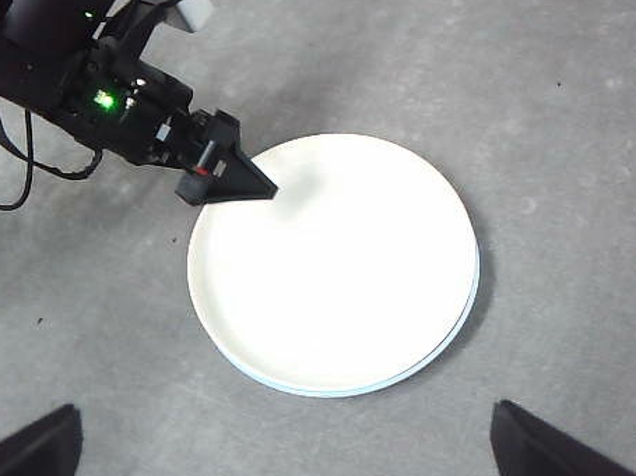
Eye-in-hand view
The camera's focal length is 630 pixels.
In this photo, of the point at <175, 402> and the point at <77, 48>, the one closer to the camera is the point at <77, 48>.
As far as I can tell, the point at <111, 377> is 0.447 m from the camera.
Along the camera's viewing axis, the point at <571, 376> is 0.400 m out.
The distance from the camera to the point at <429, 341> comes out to 0.412 m.
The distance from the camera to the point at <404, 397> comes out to 0.408 m.
